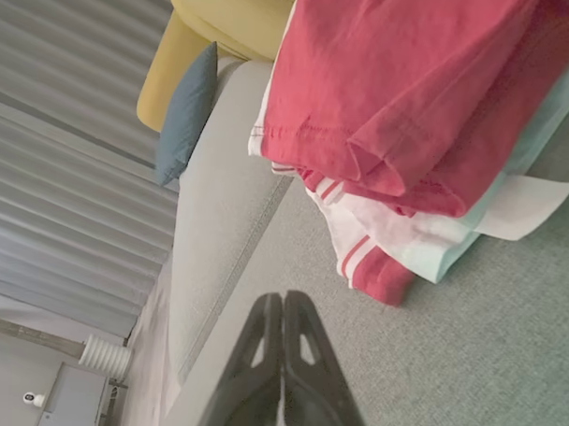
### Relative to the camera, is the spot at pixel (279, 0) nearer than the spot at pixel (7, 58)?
yep

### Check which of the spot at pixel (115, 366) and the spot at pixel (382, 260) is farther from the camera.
the spot at pixel (115, 366)

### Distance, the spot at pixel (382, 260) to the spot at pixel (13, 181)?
4.11 meters

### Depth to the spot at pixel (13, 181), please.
3.68 meters

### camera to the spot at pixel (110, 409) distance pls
3.25 meters

